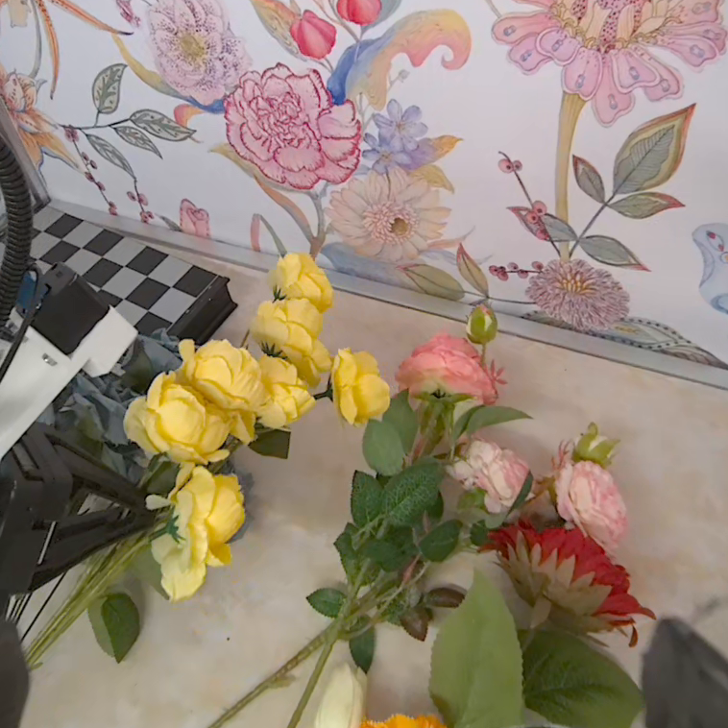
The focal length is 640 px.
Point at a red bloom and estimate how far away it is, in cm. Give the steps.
Pixel: (561, 570)
Edge pixels: (546, 607), (601, 547)
Size in pixels = √((601 - 546)² + (607 - 547)²) = 81 px
Physical size ≈ 5.0 cm
Distance = focal length × physical size / size in pixels = 640 × 5.0 / 81 = 39.5 cm
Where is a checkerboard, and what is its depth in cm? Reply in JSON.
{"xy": [164, 293], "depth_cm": 67.6}
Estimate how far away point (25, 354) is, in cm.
30.2
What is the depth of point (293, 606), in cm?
48.1
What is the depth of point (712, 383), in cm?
56.4
